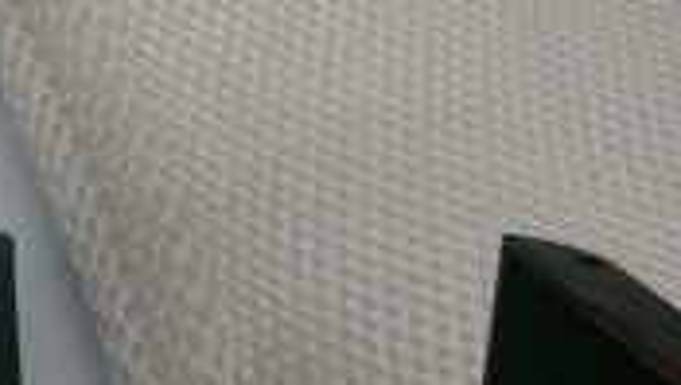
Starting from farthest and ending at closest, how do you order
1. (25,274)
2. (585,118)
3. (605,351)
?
(585,118) → (25,274) → (605,351)

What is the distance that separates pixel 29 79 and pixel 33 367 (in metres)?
0.05

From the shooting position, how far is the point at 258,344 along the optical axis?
0.13m

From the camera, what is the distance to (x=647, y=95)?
19.5cm

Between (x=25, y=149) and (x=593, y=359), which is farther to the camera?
(x=25, y=149)

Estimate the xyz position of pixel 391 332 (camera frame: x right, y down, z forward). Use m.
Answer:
(0.008, 0.023, 0.142)

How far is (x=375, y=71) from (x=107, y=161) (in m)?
0.06

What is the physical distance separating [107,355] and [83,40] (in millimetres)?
55

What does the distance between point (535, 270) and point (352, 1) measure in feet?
0.33

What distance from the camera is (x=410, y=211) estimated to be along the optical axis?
158 millimetres

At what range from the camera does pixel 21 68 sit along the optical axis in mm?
139

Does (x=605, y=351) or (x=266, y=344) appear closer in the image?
(x=605, y=351)

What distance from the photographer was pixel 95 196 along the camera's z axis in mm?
133

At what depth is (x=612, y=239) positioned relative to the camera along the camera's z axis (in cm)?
17.3

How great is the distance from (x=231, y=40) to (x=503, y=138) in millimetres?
57

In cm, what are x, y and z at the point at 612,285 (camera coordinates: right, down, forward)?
(2.7, 1.0, 9.2)

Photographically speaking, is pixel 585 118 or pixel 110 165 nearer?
pixel 110 165

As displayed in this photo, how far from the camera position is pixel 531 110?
18.3 cm

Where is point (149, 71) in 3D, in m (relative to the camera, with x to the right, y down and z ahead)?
(-0.035, -0.022, 0.151)

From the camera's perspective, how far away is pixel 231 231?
142 millimetres

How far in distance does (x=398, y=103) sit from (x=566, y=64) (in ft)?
0.14

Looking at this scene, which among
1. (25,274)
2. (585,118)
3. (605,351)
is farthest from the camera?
(585,118)

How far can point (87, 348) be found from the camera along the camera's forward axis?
0.13 metres
